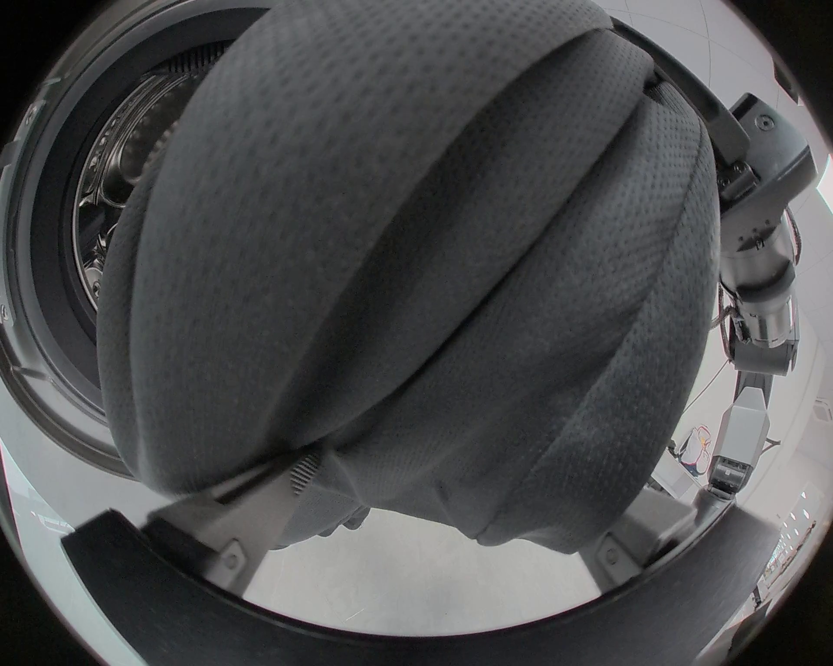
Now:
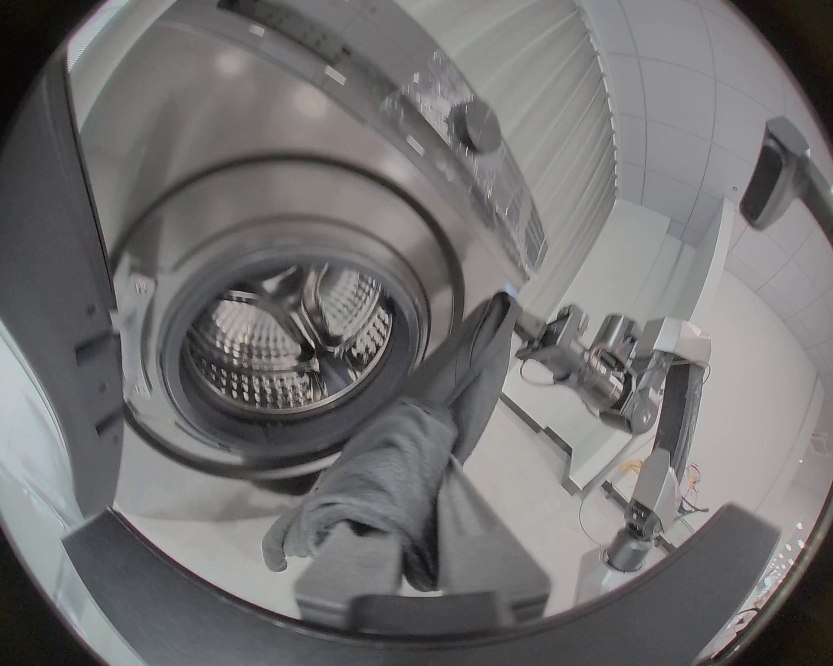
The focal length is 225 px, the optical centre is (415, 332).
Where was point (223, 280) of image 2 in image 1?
moved
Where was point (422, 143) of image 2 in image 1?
out of view
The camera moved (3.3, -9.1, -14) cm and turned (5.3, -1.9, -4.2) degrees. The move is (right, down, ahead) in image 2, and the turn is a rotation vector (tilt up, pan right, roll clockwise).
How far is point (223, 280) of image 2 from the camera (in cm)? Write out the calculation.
In image 1: it moved, so can't triangulate
Estimated depth ≈ 14.3 cm
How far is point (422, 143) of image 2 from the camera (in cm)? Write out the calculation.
In image 1: out of view, so can't triangulate
Estimated depth ≈ 16.1 cm
